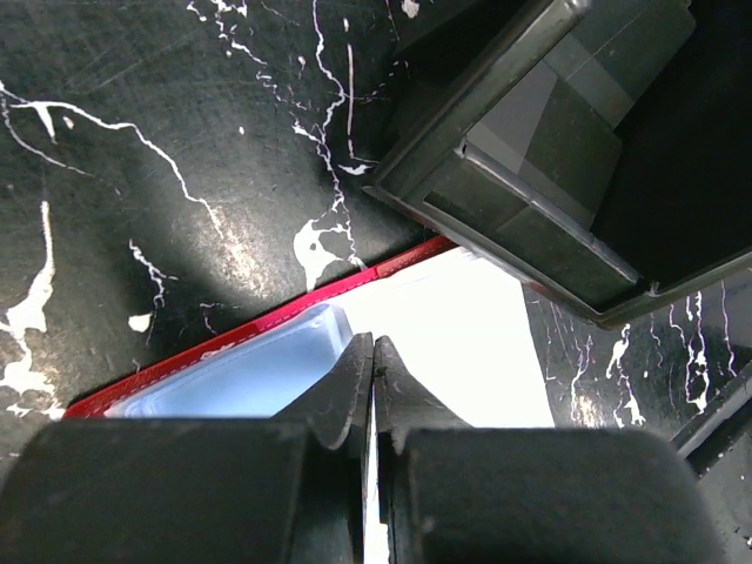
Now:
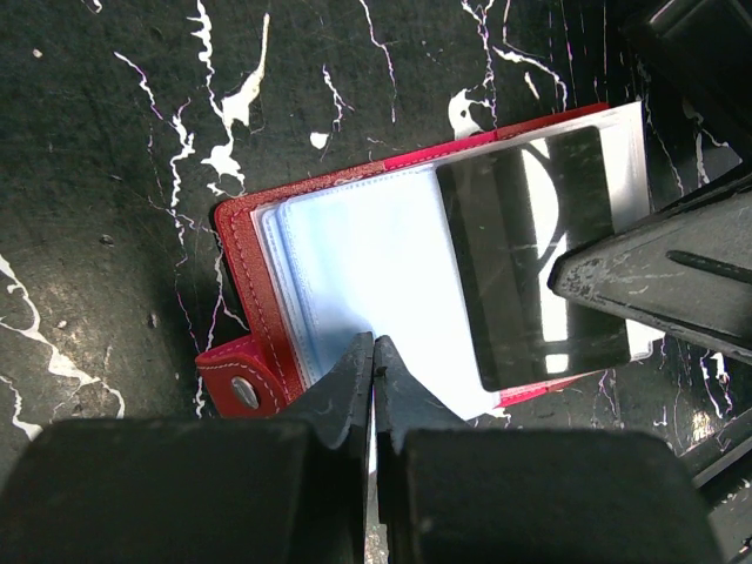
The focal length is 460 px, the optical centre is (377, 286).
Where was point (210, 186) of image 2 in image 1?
[12, 408]
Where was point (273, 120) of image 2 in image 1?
[77, 317]
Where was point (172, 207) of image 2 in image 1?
out of view
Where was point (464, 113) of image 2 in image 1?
[314, 246]
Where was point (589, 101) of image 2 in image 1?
hidden
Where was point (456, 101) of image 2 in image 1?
[302, 236]
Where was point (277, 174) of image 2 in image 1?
[97, 373]
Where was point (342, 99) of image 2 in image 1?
[161, 271]
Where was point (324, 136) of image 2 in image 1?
[146, 317]
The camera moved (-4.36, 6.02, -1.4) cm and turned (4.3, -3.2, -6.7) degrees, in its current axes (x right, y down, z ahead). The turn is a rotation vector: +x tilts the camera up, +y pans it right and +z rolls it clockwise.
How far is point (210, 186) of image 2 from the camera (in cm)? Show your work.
Match in image 1: (12, 408)
Lens distortion: small
Without the rotation = (12, 408) rotated by (-4.3, 3.2, 6.7) degrees = (33, 398)
Shift in y = 398 - 186 = 212 px
Pixels from centre = 398 - 286 = 112 px
Depth = (focal length * move down - pixels from centre * move ahead) / shift = (460 * 6.02 - 112 * (-1.4)) / 212 = (2769.2 - (-156.8)) / 212 = 2926 / 212 = 13.8 cm
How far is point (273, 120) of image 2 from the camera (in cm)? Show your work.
Match in image 1: (77, 317)
Lens distortion: small
Without the rotation = (77, 317) rotated by (-4.3, 3.2, 6.7) degrees = (107, 317)
Shift in y = 317 - 120 = 197 px
Pixels from centre = 317 - 286 = 31 px
Depth = (focal length * move down - pixels from centre * move ahead) / shift = (460 * 6.02 - 31 * (-1.4)) / 197 = (2769.2 - (-43.4)) / 197 = 2812.6 / 197 = 14.3 cm
